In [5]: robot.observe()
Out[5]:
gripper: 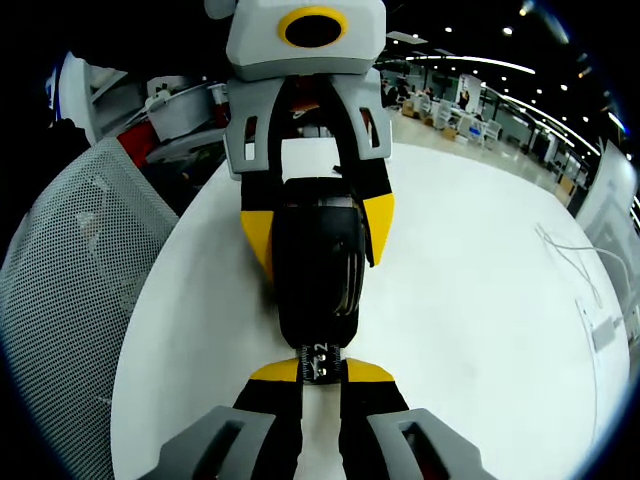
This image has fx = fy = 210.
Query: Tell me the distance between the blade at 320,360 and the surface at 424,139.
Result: 347.4 centimetres
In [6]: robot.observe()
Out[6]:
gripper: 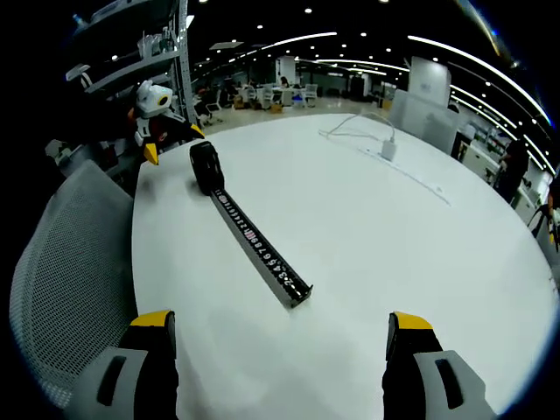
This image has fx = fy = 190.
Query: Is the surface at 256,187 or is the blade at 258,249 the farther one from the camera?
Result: The surface at 256,187
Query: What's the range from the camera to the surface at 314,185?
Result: 33.0 centimetres
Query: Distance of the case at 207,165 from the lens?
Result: 28.6 centimetres
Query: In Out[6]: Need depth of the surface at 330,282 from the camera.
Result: 19.4 centimetres
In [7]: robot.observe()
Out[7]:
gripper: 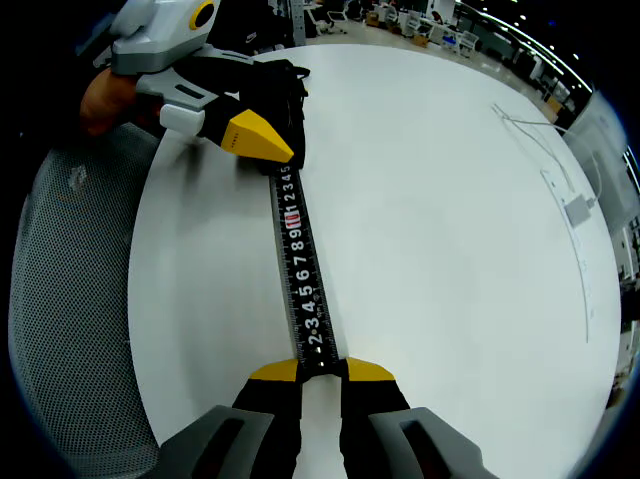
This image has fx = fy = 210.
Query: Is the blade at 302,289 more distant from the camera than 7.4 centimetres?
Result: Yes
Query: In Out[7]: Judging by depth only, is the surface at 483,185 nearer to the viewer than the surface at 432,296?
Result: No
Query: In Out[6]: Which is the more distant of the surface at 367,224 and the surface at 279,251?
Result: The surface at 367,224
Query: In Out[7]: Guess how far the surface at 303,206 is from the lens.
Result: 13.8 centimetres
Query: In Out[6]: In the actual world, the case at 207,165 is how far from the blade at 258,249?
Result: 17.7 centimetres
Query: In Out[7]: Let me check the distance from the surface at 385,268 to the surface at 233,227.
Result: 11.5 centimetres
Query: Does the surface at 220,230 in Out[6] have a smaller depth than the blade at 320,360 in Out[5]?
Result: No
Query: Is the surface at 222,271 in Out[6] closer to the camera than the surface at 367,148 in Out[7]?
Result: No
